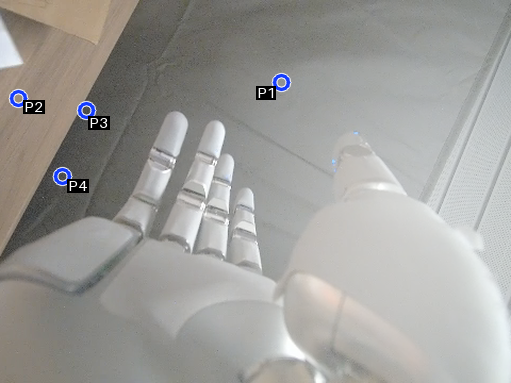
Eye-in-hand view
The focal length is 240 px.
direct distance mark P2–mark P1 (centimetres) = 49
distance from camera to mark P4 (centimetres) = 43
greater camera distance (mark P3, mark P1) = mark P1
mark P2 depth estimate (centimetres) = 29
